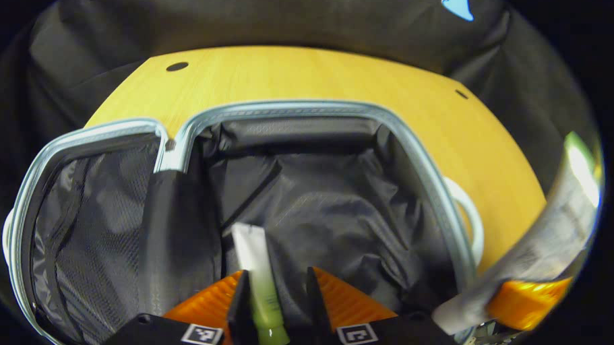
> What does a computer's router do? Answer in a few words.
Forwards data between networks
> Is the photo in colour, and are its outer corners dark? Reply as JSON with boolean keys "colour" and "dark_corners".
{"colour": true, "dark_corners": true}
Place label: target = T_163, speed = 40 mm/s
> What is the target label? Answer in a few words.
T_163
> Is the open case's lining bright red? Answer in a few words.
No, it's black.
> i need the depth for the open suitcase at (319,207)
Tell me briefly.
21.1 cm, roughly.
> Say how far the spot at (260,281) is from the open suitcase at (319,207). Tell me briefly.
Close to 10.5 cm.
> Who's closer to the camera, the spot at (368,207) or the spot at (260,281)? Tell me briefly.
The spot at (260,281), it seems.
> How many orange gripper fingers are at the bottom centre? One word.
Two
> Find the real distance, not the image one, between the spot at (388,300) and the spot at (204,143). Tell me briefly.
~25.4 cm
